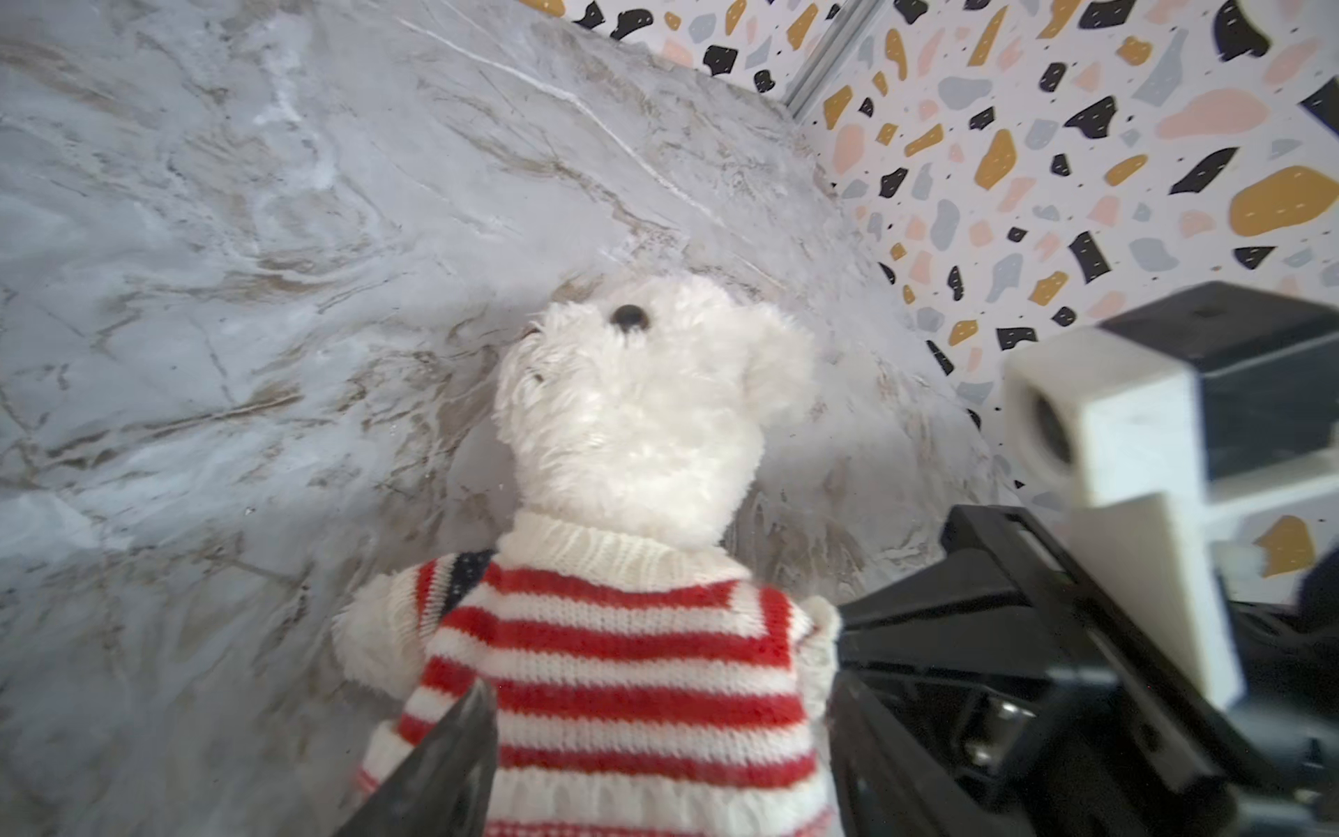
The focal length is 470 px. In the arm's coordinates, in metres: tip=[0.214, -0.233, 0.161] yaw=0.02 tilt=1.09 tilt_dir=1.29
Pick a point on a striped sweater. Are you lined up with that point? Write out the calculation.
Striped sweater: at (657, 669)
Going straight down, the gripper lands at: (570, 722)
Error right in the picture ~ 0.020 m
Error up in the picture ~ 0.012 m
Picture right, in the arm's axes = (cos(yaw), sin(yaw)) = (cos(0.02), sin(0.02)) = (1.000, 0.020)
Picture up, in the arm's axes = (-sin(yaw), cos(yaw)) = (-0.020, 1.000)
Move = error right * picture right + error up * picture up = 0.020 * (1.000, 0.020) + 0.012 * (-0.020, 1.000) = (0.020, 0.012) m
New position = tip + move = (0.214, -0.233) + (0.020, 0.012) = (0.234, -0.221) m
Distance to move = sqrt(0.020**2 + 0.012**2) = 0.023 m
Lined up (within 0.02 m)? 0.023 >= 0.02, so no
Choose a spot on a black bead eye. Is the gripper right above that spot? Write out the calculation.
Black bead eye: at (630, 318)
Going straight down, the gripper lands at: (570, 722)
Error right in the picture ~ 0.006 m
Error up in the picture ~ 0.129 m
Picture right, in the arm's axes = (cos(yaw), sin(yaw)) = (cos(0.02), sin(0.02)) = (1.000, 0.020)
Picture up, in the arm's axes = (-sin(yaw), cos(yaw)) = (-0.020, 1.000)
Move = error right * picture right + error up * picture up = 0.006 * (1.000, 0.020) + 0.129 * (-0.020, 1.000) = (0.003, 0.129) m
New position = tip + move = (0.214, -0.233) + (0.003, 0.129) = (0.217, -0.104) m
Distance to move = sqrt(0.003**2 + 0.129**2) = 0.129 m
Lined up (within 0.02 m)? 0.129 >= 0.02, so no
